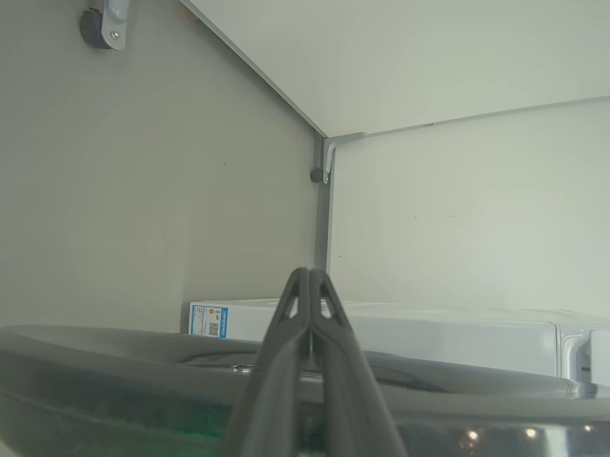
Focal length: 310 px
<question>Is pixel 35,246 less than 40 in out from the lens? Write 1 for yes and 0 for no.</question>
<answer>1</answer>
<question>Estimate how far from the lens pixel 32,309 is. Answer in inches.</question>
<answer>16.1 in.</answer>
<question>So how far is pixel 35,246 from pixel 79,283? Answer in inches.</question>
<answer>3.1 in.</answer>
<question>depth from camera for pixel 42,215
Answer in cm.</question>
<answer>42.8 cm.</answer>
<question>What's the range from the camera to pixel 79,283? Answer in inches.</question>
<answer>18.3 in.</answer>
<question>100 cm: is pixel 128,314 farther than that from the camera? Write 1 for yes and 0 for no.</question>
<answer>0</answer>
